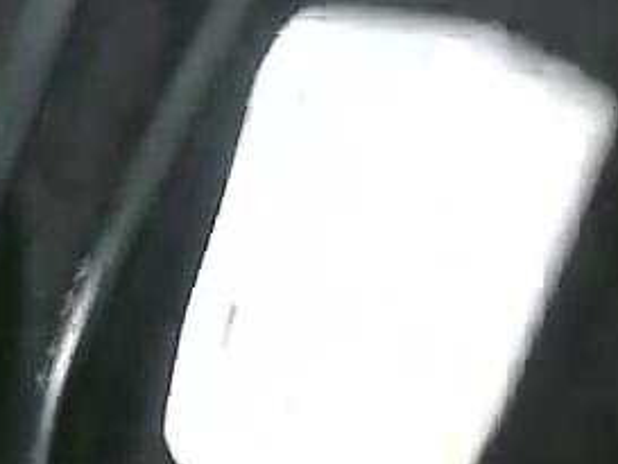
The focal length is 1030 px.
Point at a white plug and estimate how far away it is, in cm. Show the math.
Pixel: (417, 161)
Edge pixels: (210, 239), (522, 361)
Apparent size = √((522 − 210)² + (361 − 239)²) = 335 px
Actual size ≈ 3.7 cm
Distance from the camera = focal length × actual size ÷ apparent size = 1030 × 3.7 ÷ 335 = 11.4 cm
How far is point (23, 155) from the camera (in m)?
0.122
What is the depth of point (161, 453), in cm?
12.4
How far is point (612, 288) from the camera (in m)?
0.115
